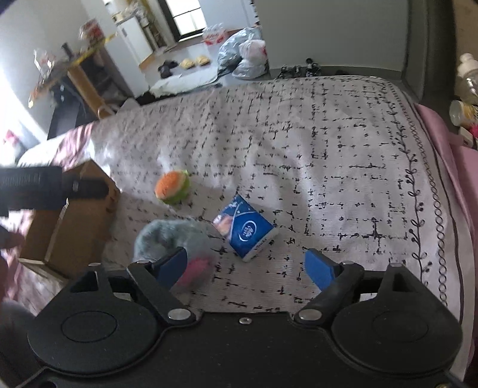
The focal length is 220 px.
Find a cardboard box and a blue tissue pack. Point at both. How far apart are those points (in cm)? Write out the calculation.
Cardboard box: at (67, 239), depth ≈ 23.0 cm
Blue tissue pack: at (244, 228), depth ≈ 24.6 cm
Offset across the image ≈ 24.6 cm
Depth offset = 24.6 - 23.0 = 1.6 cm
Total distance = √(offset across the image² + depth offset²) = √(24.6² + 1.6²) = 24.7 cm
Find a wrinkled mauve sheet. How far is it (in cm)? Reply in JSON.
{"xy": [336, 159], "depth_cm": 28.7}
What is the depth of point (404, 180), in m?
0.232
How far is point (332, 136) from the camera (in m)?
0.310
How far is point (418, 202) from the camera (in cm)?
21.2
